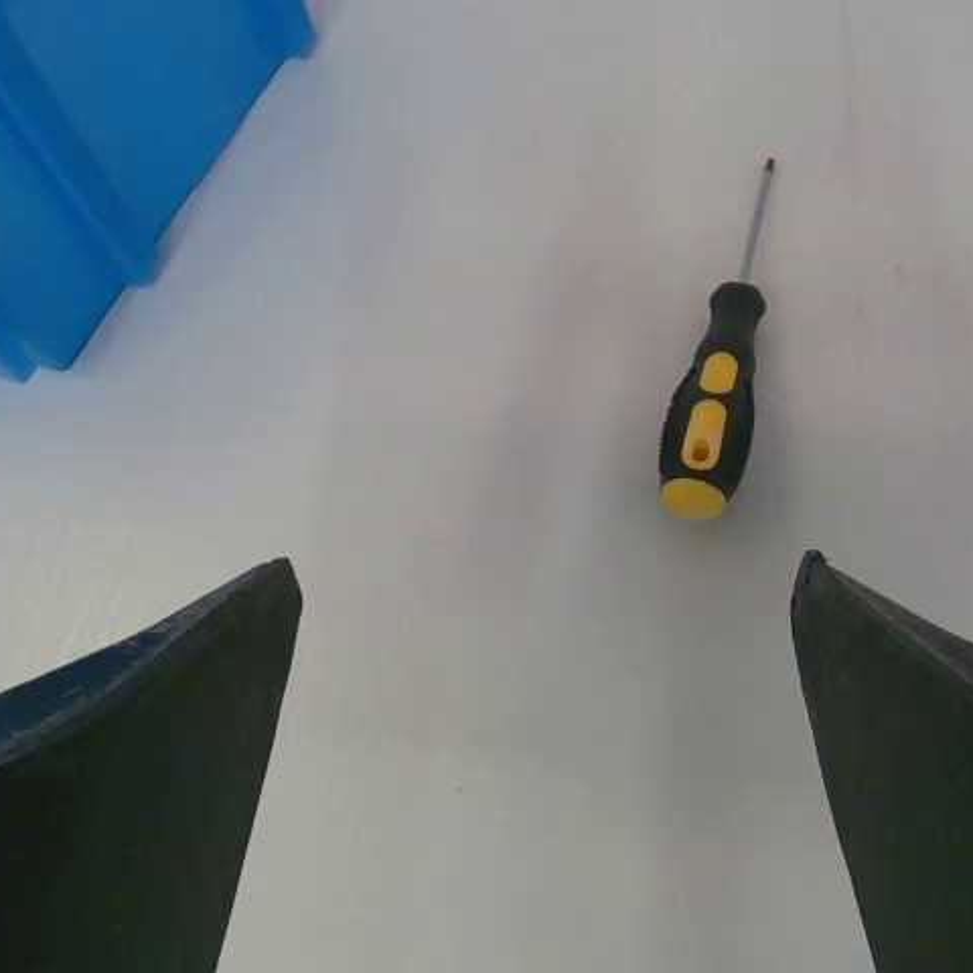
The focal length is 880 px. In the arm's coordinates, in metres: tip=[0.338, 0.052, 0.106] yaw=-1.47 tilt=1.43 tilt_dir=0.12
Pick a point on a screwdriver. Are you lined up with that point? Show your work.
Screwdriver: at (706, 426)
Going straight down, the gripper lands at: (585, 734)
Gap right in the image ≈ 0.037 m
Gap up in the image ≈ 0.078 m
Image right, in the arm's axes = (cos(yaw), sin(yaw)) = (cos(-1.47), sin(-1.47)) = (0.101, -0.995)
Image up, in the arm's axes = (-sin(yaw), cos(yaw)) = (0.995, 0.101)
Move = gap right * image right + gap up * image up = 0.037 * (0.101, -0.995) + 0.078 * (0.995, 0.101) = (0.081, -0.029) m
Target = tip + move = (0.338, 0.052) + (0.081, -0.029) = (0.419, 0.023) m
Length of the move = sqrt(0.081^2 + (-0.029)^2) = 0.086 m
Lined up (within 0.02 m)? 0.086 >= 0.02, so no
